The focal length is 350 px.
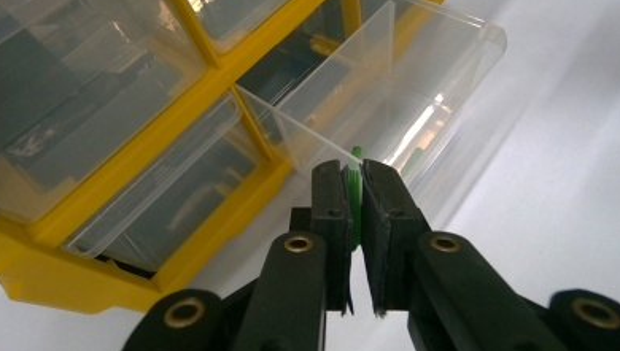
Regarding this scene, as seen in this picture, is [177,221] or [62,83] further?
[177,221]

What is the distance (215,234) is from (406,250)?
193 millimetres

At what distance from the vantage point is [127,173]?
0.173 m

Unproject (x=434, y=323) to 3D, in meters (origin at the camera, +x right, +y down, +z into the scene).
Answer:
(0.024, 0.028, 0.066)

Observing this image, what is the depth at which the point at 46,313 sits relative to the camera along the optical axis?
0.880ft

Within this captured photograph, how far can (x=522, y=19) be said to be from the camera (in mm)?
323

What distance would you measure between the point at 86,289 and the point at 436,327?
0.185 meters

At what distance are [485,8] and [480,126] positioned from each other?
0.485 feet

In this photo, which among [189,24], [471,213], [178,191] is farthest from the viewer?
[471,213]

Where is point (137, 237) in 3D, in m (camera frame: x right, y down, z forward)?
(-0.105, 0.038, 0.212)

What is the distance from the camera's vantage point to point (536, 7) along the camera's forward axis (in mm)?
328

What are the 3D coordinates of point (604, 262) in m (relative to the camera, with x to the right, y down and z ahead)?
(0.185, 0.055, 0.212)

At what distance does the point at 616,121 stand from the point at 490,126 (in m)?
0.090

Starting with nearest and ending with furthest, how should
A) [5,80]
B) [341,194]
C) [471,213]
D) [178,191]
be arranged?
[341,194] < [5,80] < [178,191] < [471,213]

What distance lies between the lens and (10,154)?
0.451 feet

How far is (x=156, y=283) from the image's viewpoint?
23.5cm

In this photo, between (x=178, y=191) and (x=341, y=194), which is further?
(x=178, y=191)

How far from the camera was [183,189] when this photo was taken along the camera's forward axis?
0.224 meters

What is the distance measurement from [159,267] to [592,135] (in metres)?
0.330

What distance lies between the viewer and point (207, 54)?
180mm

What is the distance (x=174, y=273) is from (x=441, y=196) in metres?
0.197

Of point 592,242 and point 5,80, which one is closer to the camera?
point 5,80

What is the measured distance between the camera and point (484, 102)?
286 mm
